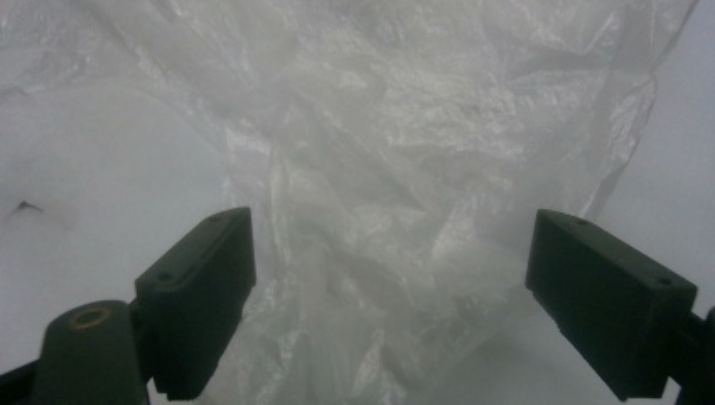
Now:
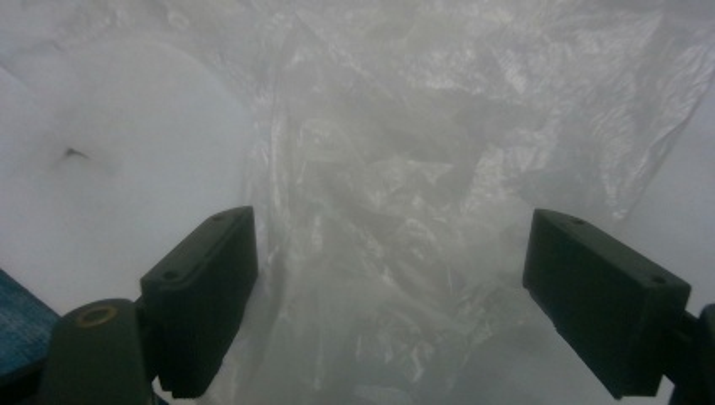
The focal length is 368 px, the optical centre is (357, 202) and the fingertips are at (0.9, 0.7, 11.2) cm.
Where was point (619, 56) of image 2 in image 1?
[576, 107]
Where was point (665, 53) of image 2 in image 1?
[613, 103]
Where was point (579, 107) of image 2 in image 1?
[540, 151]
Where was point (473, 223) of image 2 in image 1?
[444, 266]
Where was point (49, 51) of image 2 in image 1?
[13, 98]
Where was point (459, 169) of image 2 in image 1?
[431, 215]
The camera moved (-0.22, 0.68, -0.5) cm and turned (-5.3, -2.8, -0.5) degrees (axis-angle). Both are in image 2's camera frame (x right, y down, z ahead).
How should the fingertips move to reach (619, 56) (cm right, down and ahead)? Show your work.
In image 1: (576, 107)
Lens distortion: small
With the camera's turn undone = (576, 107) rotated by (5.3, 2.8, 0.5) degrees = (609, 68)
Parallax in y = 68 - 56 = 12 px
Pixels from centre = 68 - 202 = -134 px
Depth = (focal length * move down - pixels from centre * move ahead) / parallax = (368 * 0.68 - (-134) * (-0.5)) / 12 = (250.24 - 67) / 12 = 183.24 / 12 = 15.3 cm
Right of the camera ~ 11.1 cm
Down from the camera ~ -6.1 cm
Offset = (right, down, depth) - fingertips = (11.1, -6.1, 15.3) - (0.9, 0.7, 11.2) = (10.2, -6.8, 4.1) cm
Between the fingers? no
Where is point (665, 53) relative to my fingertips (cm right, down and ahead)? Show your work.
In image 1: (613, 103)
Lens distortion: too large to triangulate
Estimated depth ~ 14.7 cm
Right of the camera = (x - centre x) * depth / focal length = (665 - 357) * 14.7 / 368 = 12.3 cm
Down from the camera = (y - centre y) * depth / focal length = (53 - 202) * 14.7 / 368 = -6.0 cm
Offset = (right, down, depth) - fingertips = (12.3, -6.0, 14.7) - (0.9, 0.7, 11.2) = (11.4, -6.7, 3.5) cm
Between the fingers? no
